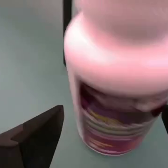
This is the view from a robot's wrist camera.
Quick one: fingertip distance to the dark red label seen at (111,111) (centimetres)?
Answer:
3.6
